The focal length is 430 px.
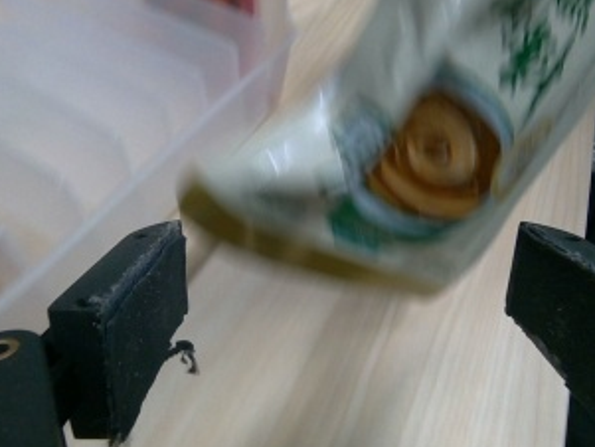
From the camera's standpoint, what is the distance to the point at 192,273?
20.1 centimetres

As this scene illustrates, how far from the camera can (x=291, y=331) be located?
0.187m

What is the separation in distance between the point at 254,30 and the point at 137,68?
0.069 m

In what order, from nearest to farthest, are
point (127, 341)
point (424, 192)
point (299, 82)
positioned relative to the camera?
point (127, 341), point (424, 192), point (299, 82)

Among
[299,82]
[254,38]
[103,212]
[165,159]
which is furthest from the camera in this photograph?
[299,82]

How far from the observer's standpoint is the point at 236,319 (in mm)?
188

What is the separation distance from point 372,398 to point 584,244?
0.382 feet

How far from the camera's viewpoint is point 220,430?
0.531 ft

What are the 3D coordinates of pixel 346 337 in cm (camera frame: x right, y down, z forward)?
(2.2, 5.0, 18.8)

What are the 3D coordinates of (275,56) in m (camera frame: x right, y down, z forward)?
(-0.012, -0.089, 0.229)

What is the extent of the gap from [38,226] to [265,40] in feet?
0.504

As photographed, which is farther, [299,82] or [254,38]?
[299,82]

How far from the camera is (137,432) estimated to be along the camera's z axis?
0.160 metres

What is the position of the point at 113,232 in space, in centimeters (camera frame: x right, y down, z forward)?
(-7.2, 0.4, 17.1)

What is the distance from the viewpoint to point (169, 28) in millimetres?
230

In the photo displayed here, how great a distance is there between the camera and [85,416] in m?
0.068

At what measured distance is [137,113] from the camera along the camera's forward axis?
0.232 metres

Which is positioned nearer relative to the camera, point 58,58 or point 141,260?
point 141,260

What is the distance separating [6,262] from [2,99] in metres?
0.097

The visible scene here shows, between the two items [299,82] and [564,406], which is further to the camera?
[299,82]

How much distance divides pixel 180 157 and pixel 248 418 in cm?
11.1

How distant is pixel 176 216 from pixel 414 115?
0.144 meters

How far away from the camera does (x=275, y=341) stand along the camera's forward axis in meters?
0.184
